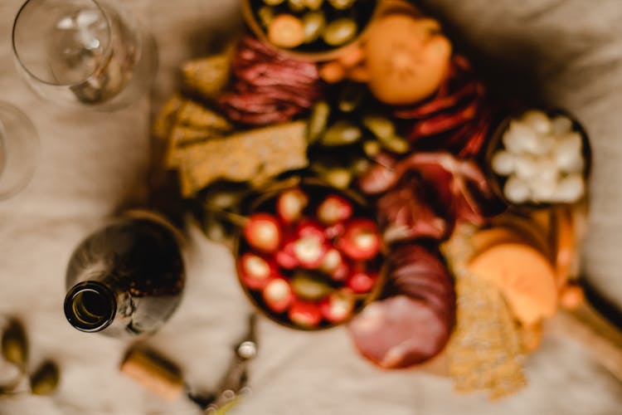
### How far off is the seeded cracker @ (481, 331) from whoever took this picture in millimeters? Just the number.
607

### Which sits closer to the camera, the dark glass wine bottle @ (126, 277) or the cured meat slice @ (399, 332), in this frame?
dark glass wine bottle

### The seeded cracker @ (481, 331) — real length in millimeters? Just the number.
122

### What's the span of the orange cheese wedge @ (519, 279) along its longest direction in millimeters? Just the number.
63

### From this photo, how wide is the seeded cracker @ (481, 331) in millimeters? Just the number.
48

